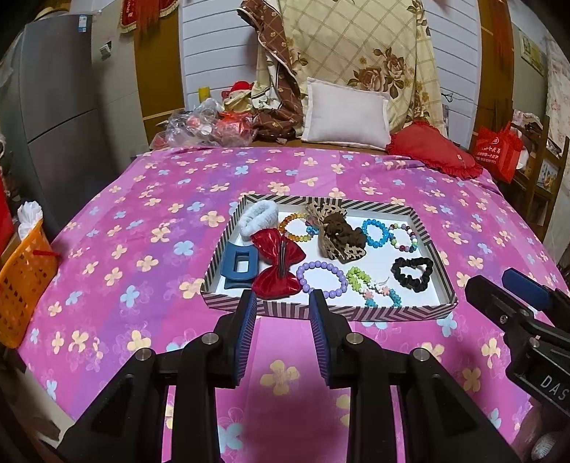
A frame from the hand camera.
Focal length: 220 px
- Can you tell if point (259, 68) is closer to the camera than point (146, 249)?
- No.
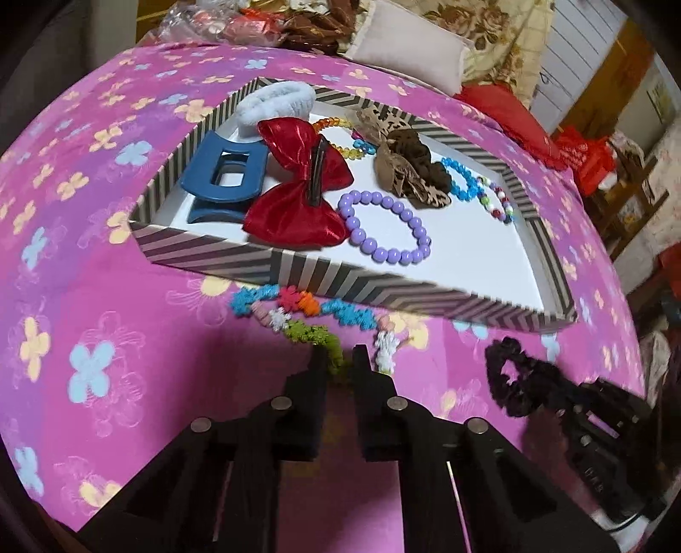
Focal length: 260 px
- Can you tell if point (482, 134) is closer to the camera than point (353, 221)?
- No.
